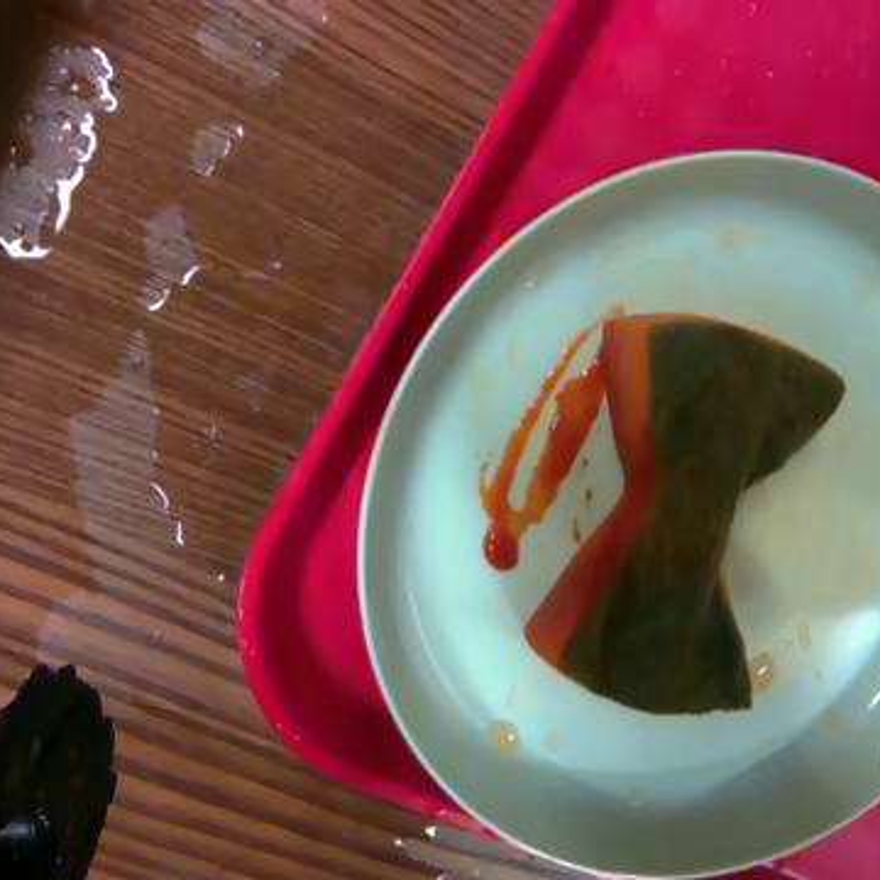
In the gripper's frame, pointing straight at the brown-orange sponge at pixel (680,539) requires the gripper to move down.
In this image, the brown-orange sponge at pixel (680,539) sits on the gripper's right.
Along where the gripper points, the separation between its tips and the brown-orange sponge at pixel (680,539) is 8 cm.
